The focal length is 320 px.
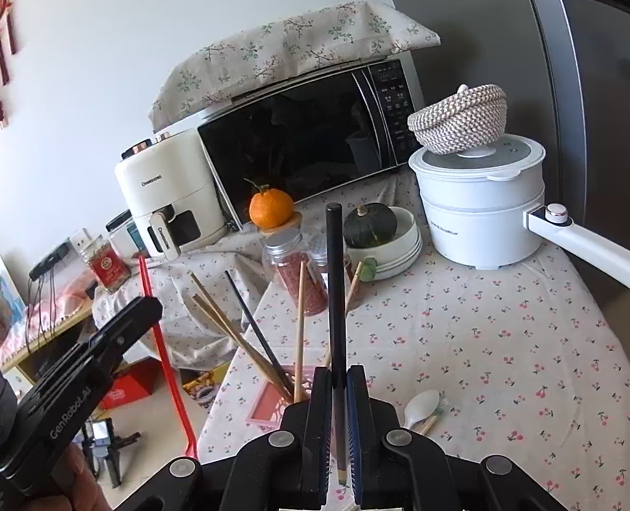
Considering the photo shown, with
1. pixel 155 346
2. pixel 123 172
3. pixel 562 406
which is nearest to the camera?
pixel 562 406

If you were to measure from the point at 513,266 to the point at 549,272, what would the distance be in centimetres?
6.4

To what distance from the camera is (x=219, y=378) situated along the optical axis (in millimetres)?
785

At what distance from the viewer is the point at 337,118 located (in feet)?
2.036

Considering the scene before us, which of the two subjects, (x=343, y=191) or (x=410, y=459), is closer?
(x=410, y=459)

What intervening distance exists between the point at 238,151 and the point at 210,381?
0.577 m

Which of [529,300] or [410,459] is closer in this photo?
[410,459]

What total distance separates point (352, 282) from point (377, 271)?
0.056m

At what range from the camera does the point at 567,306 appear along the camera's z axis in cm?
34.9

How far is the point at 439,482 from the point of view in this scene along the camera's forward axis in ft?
0.169

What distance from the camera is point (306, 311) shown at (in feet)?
1.761

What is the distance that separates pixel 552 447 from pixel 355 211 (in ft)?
1.582

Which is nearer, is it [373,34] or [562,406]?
[562,406]

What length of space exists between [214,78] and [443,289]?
0.557 meters

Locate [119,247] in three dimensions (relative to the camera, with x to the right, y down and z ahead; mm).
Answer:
(-552, -39, 788)

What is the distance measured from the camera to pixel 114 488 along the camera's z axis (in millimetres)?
642

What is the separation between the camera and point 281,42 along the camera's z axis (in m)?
0.514

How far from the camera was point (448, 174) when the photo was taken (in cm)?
41.5

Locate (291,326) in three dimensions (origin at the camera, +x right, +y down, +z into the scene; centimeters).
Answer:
(-4.1, 12.0, 53.5)

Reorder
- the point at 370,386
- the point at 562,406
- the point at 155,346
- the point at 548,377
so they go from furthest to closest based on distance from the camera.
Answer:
the point at 155,346
the point at 370,386
the point at 548,377
the point at 562,406

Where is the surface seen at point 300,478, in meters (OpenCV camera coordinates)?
(-0.005, 0.052, 0.062)

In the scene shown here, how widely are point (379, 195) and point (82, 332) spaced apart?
1039mm

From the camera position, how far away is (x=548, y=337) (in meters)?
0.327
